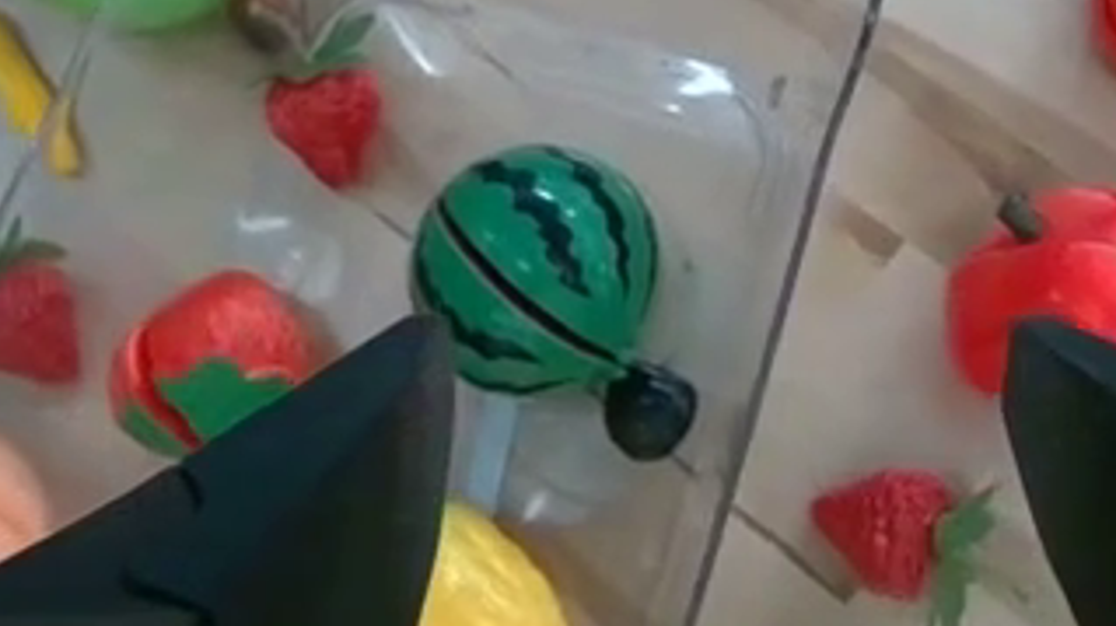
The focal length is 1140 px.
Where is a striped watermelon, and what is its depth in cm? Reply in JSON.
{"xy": [537, 267], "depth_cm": 25.7}
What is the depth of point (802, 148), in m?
0.328
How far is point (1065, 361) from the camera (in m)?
0.095
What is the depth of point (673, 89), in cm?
33.5
